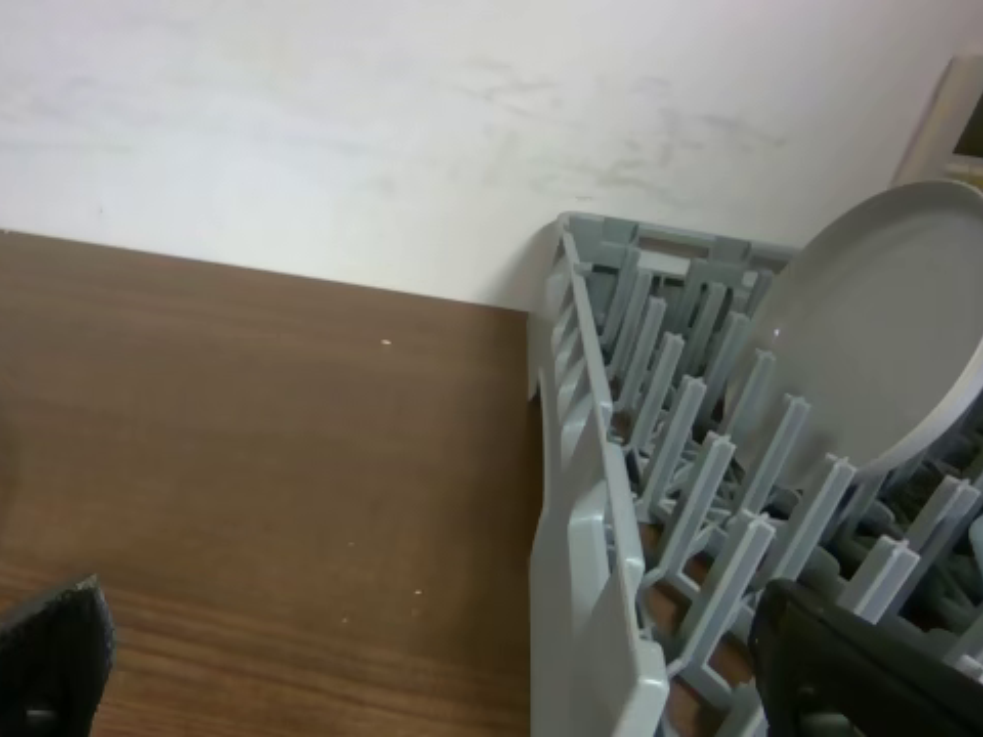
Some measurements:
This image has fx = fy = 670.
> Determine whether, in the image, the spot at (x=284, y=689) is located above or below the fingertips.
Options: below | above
below
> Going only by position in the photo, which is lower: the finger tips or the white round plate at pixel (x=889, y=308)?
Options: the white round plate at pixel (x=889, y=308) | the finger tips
the finger tips
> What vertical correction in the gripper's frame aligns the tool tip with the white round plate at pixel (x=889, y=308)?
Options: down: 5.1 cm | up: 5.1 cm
down: 5.1 cm
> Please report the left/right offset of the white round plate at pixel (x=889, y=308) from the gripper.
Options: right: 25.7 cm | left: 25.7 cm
right: 25.7 cm
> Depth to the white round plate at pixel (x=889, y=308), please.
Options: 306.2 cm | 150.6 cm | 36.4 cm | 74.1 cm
36.4 cm
